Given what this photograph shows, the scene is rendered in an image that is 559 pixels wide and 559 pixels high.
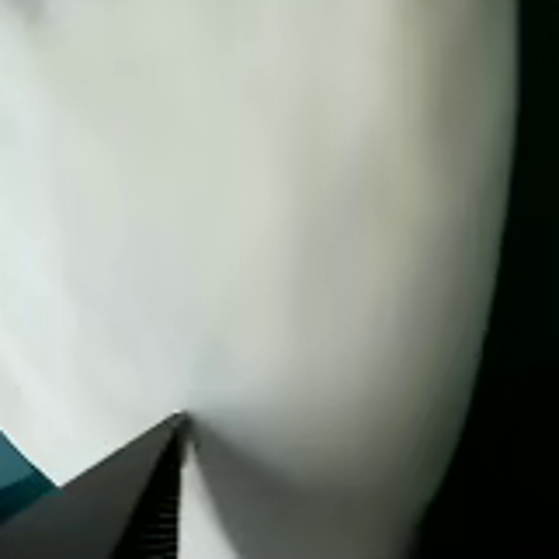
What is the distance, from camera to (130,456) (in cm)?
14.1

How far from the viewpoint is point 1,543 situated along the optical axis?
10.8cm

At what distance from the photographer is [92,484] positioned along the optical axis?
128 millimetres

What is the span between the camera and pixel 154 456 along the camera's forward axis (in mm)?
142

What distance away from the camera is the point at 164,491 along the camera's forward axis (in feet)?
0.484

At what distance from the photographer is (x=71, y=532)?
0.111 meters

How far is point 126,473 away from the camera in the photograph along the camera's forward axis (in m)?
0.133

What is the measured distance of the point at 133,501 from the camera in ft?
0.419

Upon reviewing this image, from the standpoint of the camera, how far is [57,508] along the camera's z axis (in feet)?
0.390
